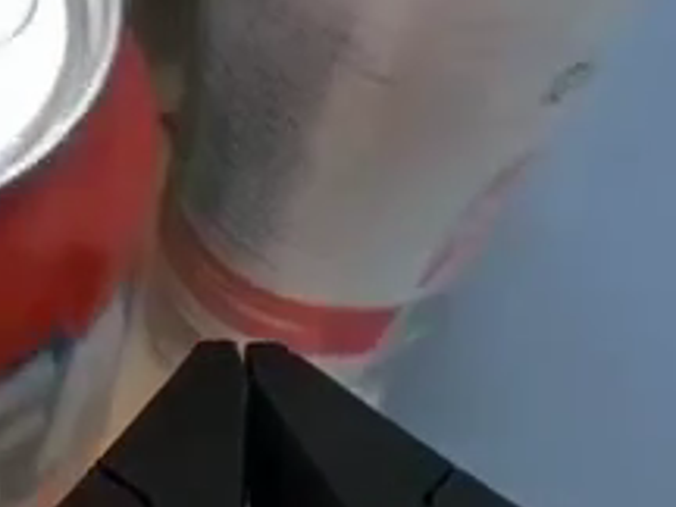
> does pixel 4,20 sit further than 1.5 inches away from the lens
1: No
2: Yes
2
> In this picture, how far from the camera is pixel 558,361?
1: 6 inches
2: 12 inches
2
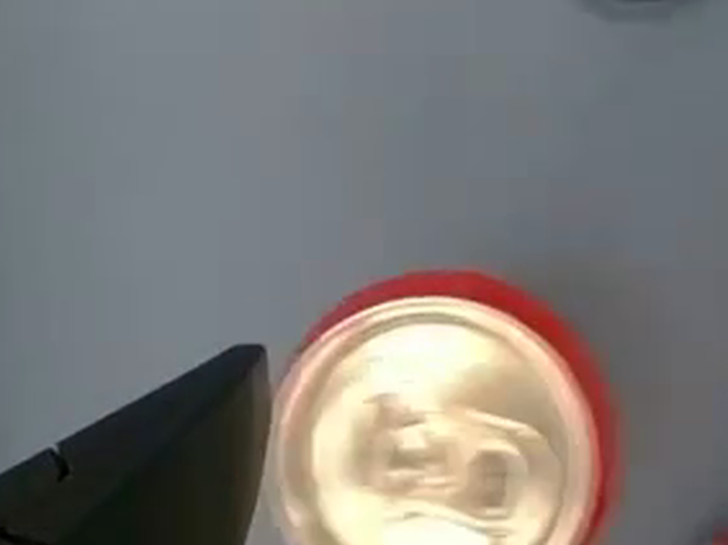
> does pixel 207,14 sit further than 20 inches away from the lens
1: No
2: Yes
1
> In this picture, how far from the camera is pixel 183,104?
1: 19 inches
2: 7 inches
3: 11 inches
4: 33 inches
3
